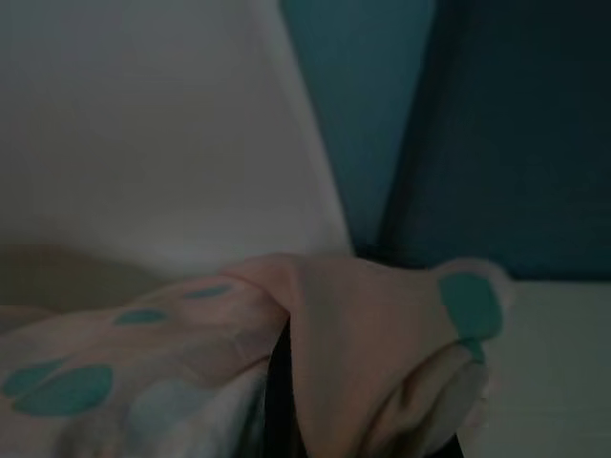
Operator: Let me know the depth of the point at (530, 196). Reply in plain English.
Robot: Roughly 34.4 cm.
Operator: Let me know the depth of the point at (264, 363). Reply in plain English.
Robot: Roughly 9.1 cm.
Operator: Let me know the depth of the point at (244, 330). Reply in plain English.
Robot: Roughly 10.5 cm.
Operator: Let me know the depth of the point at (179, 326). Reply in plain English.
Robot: Roughly 11.2 cm.
